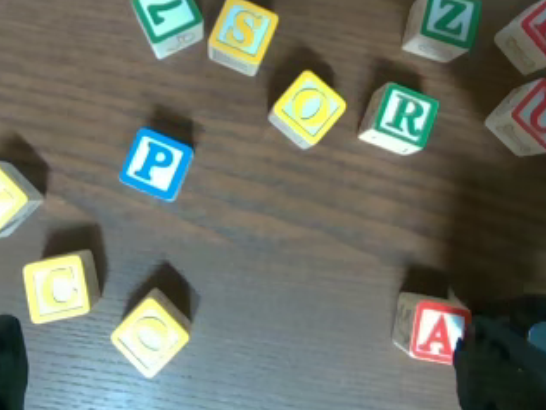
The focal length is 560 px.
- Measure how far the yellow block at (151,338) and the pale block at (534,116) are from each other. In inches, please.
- 9.2 inches.
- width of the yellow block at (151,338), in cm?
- 3.3 centimeters.
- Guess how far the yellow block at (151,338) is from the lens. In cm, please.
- 28.3 centimeters.
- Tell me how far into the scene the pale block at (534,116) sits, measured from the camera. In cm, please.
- 30.3 centimeters.
